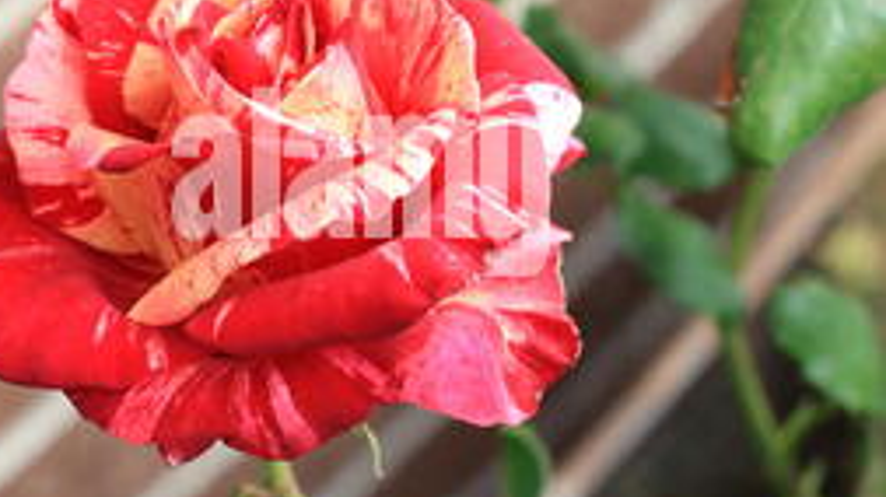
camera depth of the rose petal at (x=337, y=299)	60.2 cm
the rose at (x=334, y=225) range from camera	60.6 cm
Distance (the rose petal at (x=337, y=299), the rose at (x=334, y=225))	1.1 cm
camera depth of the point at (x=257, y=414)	61.1 cm
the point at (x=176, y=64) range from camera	61.9 cm
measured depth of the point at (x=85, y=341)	61.6 cm
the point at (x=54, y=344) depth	61.7 cm
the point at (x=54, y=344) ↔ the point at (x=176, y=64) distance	4.2 cm
